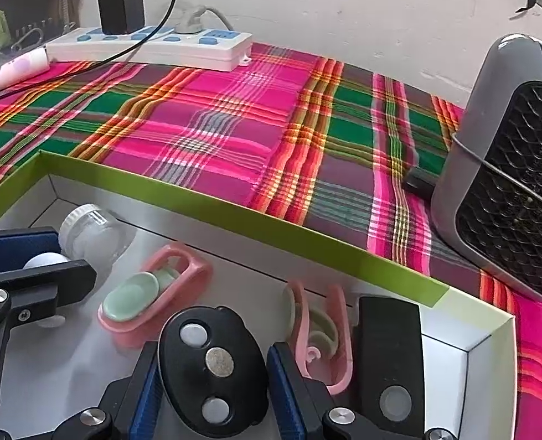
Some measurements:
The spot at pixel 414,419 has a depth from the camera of 94 mm.
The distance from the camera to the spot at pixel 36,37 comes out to 392 mm.
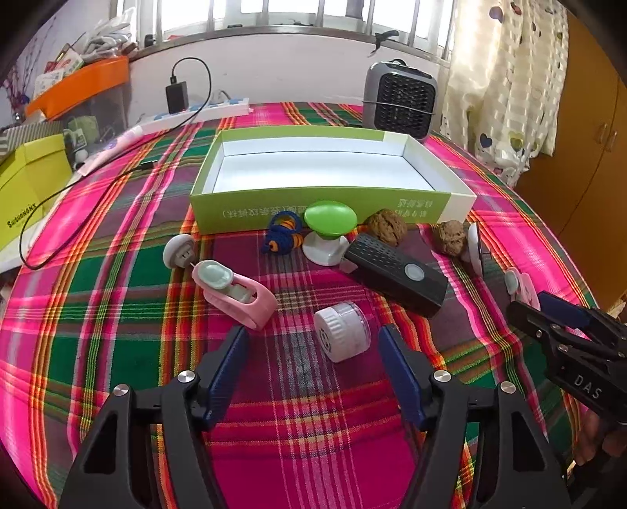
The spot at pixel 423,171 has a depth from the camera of 256 mm.
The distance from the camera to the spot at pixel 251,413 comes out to 97 mm.
